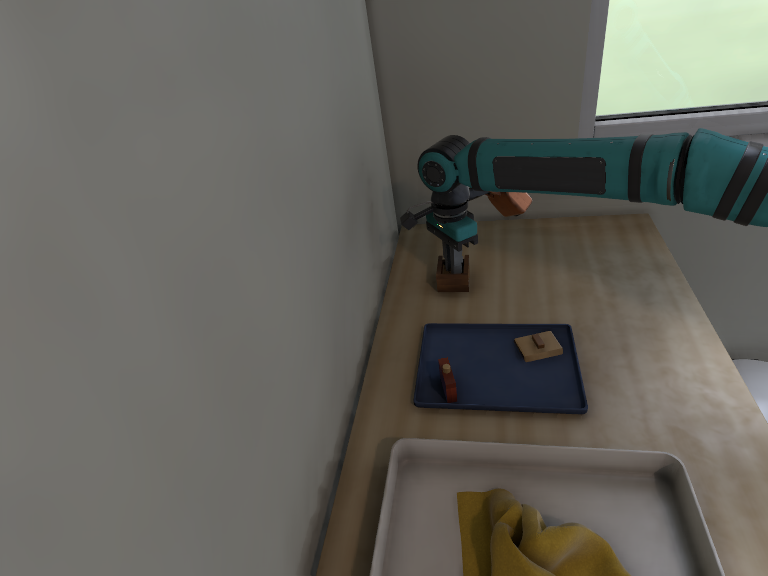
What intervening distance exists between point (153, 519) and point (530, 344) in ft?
2.102

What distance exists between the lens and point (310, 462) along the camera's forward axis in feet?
2.014

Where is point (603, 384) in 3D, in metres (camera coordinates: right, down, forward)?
(0.342, 0.151, 0.746)

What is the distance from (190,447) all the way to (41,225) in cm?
19.8

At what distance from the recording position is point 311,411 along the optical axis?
24.44 inches

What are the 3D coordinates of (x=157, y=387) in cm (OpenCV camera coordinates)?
(-15.7, 6.9, 33.2)

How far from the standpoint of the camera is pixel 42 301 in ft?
0.811

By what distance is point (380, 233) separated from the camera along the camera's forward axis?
1.053 m

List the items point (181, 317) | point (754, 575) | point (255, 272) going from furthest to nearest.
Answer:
point (754, 575) → point (255, 272) → point (181, 317)

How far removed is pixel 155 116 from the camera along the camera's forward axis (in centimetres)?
33.5

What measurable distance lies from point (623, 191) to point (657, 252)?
41.8 centimetres

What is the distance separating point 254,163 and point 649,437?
627 millimetres

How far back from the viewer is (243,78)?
18.12 inches

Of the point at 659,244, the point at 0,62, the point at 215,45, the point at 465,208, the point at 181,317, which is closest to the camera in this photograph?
the point at 0,62

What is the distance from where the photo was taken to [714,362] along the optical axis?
0.749m

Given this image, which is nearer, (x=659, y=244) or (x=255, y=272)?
(x=255, y=272)

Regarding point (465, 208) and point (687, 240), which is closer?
point (465, 208)

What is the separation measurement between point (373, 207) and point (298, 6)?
0.440 m

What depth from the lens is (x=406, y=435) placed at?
0.722 m

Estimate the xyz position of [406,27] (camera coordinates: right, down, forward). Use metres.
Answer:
(0.046, -0.529, 0.971)

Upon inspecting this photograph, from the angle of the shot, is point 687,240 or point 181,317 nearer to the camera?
point 181,317

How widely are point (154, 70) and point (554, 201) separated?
0.997 metres

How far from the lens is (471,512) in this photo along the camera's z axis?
61.0 cm
